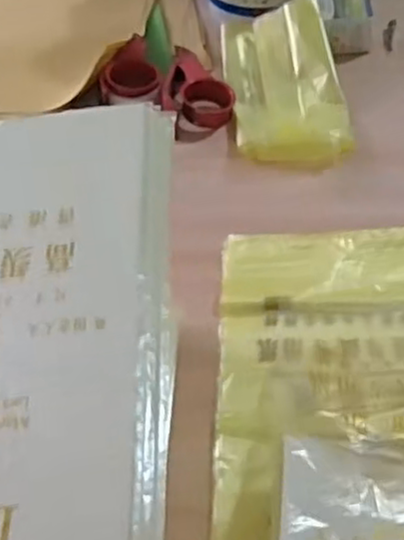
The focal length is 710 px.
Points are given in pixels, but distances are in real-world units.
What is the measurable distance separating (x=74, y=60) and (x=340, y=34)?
436 mm

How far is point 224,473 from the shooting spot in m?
0.661

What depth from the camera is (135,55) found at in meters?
1.068

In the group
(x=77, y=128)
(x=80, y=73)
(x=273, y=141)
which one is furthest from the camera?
(x=80, y=73)

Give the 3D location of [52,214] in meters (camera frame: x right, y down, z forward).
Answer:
(-0.103, -0.038, 0.495)

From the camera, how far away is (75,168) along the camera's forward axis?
52.6cm

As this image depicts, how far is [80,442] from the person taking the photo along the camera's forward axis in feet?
1.222

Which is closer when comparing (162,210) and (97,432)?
(97,432)

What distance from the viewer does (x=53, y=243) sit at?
1.563ft

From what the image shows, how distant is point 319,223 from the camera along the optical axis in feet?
3.433

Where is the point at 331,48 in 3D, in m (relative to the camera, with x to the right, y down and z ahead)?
(0.195, -0.332, 1.059)

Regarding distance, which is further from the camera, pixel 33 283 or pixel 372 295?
pixel 372 295

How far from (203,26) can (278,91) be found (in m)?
0.258

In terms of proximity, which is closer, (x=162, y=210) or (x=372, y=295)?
(x=162, y=210)

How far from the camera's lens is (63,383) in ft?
1.309

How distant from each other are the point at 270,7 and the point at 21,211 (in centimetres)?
77.3

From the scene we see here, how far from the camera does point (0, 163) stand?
54.5 centimetres

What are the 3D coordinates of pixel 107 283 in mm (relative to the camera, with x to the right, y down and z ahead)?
(-59, 9, 446)

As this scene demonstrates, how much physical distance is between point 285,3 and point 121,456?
35.67 inches

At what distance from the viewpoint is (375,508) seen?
587 mm

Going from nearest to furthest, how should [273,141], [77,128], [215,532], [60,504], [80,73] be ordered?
[60,504] → [77,128] → [215,532] → [273,141] → [80,73]

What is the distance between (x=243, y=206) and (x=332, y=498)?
0.527m

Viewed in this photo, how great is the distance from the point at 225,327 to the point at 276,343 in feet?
0.195
